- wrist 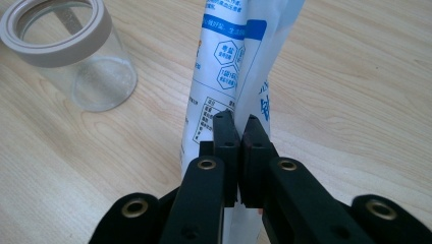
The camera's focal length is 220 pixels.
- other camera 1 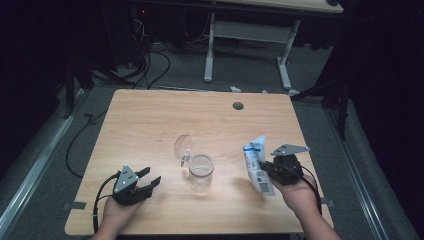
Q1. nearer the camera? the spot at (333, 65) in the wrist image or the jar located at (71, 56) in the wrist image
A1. The jar located at (71, 56) in the wrist image

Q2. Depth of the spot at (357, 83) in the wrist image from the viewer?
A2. 25.8 centimeters

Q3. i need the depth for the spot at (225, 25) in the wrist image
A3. 11.0 centimeters

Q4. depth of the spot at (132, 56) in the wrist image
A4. 27.6 centimeters

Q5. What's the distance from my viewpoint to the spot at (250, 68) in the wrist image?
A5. 8.8 centimeters

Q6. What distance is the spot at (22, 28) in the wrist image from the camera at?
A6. 18.0 centimeters

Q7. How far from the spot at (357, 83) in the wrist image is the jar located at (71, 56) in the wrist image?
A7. 29.1 centimeters

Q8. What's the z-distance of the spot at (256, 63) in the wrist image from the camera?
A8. 8.6 centimeters

